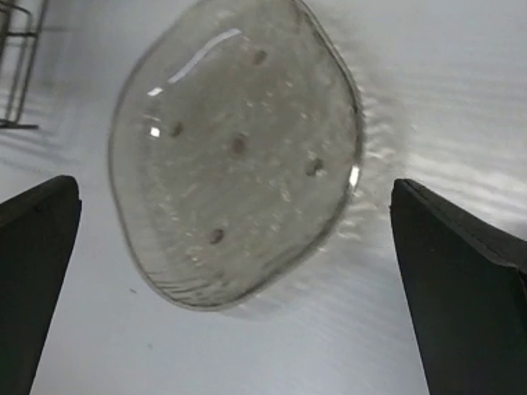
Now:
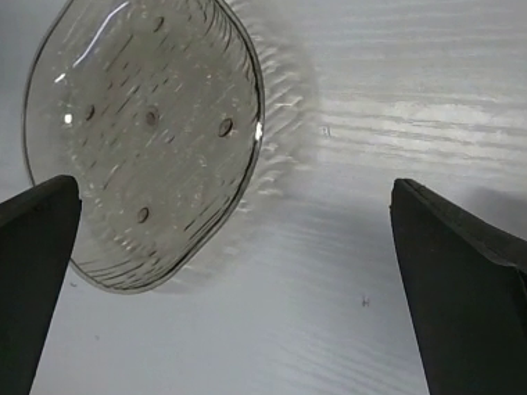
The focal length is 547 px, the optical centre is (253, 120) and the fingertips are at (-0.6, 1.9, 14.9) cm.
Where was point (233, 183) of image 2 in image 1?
[315, 222]
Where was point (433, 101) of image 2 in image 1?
out of view
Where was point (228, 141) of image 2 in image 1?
[315, 180]
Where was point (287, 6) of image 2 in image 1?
[392, 61]
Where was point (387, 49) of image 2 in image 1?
[489, 118]
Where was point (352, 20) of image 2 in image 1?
[457, 85]
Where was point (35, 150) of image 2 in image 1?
[118, 155]
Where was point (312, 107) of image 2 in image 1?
[403, 162]
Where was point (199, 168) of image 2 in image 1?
[280, 201]
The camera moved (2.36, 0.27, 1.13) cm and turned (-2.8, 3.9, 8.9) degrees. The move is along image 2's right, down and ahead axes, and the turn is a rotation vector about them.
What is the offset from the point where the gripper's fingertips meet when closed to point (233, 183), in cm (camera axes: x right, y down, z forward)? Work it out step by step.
In image 1: (315, 222)
Lens distortion: small
Without the rotation = (315, 222) rotated by (2.8, -3.9, -8.9) degrees = (290, 186)
Shift in x = 290 - 233 = 57 px
Pixels from centre = 290 - 253 = 37 px
Depth = (focal length × move right - pixels from centre × move ahead) / shift = (547 × 2.36 - 37 × 1.13) / 57 = (1290.92 - 41.81) / 57 = 1249.11 / 57 = 21.9 cm
Right of the camera = (x - centre x) × depth / focal length = (233 - 253) × 21.9 / 547 = -0.8 cm
Down from the camera = (y - centre y) × depth / focal length = (183 - 120) × 21.9 / 547 = 2.5 cm
From the fingertips = (right, down, depth) - fingertips = (-0.8, 2.5, 21.9) - (-0.6, 1.9, 14.9) = (-0.2, 0.6, 7.0) cm
Between the fingers? no
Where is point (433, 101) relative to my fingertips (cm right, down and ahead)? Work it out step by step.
In image 1: out of view, so can't triangulate
Estimated depth ≈ 18.0 cm
Right of the camera = (x - centre x) × depth / focal length = (433 - 253) × 18.0 / 547 = 5.9 cm
Down from the camera = (y - centre y) × depth / focal length = (101 - 120) × 18.0 / 547 = -0.6 cm
From the fingertips = (right, down, depth) - fingertips = (5.9, -0.6, 18.0) - (-0.6, 1.9, 14.9) = (6.5, -2.5, 3.1) cm
Between the fingers? no
